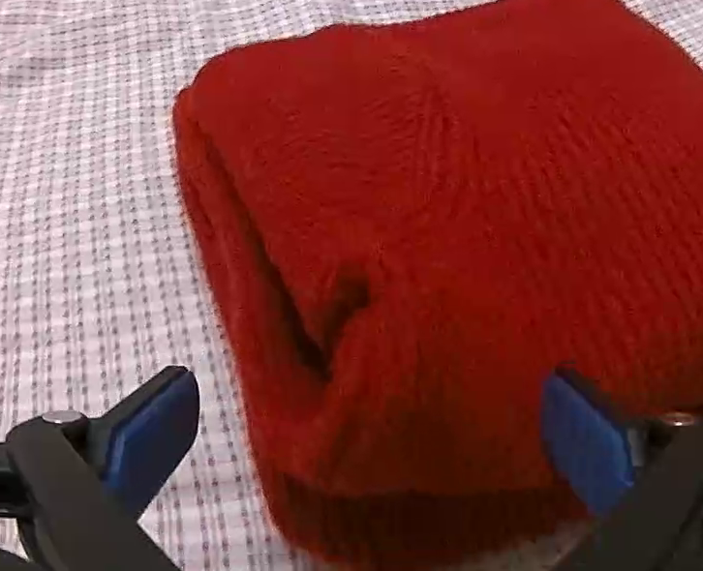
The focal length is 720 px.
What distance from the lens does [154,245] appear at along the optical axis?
328 millimetres

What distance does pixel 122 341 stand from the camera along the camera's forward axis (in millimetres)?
292

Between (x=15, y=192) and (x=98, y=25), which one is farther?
(x=98, y=25)

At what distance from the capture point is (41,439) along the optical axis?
0.093m

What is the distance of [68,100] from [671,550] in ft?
1.391

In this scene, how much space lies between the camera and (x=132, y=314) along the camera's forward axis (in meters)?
0.302

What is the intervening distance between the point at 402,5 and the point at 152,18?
183 millimetres

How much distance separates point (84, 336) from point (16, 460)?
21.7 centimetres

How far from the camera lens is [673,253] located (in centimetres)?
21.3

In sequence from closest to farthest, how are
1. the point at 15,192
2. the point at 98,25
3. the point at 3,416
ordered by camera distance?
the point at 3,416
the point at 15,192
the point at 98,25

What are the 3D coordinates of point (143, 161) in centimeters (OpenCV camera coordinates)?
(-11.1, -6.5, 36.9)

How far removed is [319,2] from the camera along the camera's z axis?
49.4 cm

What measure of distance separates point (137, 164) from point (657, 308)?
0.273 meters

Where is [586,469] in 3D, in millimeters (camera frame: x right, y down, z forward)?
(40, 33, 117)

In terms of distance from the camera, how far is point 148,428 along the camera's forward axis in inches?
4.54

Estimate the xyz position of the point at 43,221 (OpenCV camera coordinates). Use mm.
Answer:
(-155, -30, 337)

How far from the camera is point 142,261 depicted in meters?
0.322

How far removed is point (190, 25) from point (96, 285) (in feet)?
0.777

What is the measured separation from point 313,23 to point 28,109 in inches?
7.99

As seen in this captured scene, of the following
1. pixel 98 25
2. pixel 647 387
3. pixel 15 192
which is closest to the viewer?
pixel 647 387

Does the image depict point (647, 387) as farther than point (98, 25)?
No

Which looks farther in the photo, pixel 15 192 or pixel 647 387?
pixel 15 192

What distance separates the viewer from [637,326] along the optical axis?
19.9cm
